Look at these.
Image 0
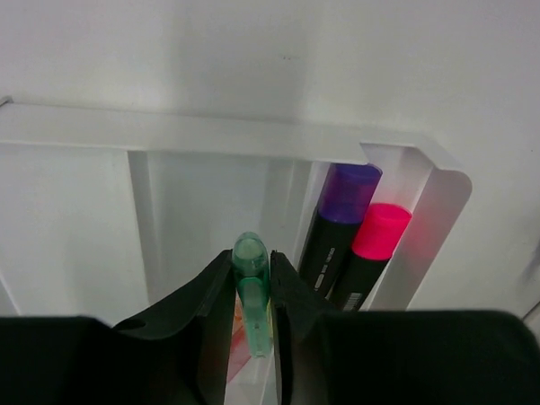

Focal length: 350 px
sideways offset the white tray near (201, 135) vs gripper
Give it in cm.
Left: 2.2 centimeters
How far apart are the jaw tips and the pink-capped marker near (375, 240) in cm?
About 9.1 centimeters
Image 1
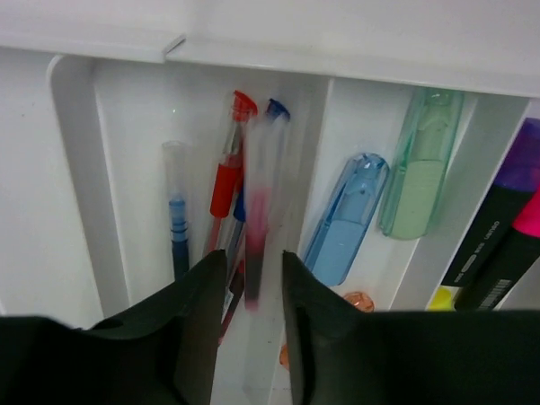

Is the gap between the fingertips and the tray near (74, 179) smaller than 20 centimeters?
Yep
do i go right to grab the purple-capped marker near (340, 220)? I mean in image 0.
Yep
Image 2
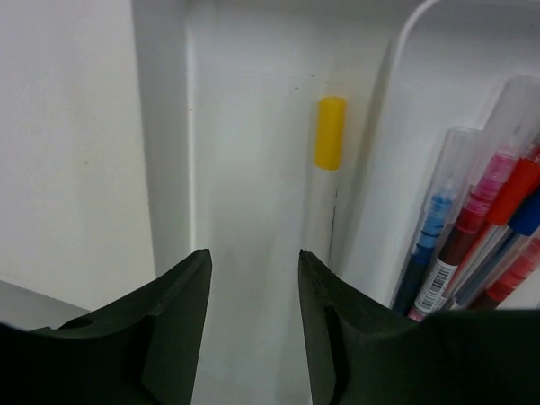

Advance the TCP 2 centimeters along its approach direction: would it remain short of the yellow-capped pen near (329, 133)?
Yep
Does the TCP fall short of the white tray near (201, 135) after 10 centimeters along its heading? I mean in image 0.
Nope
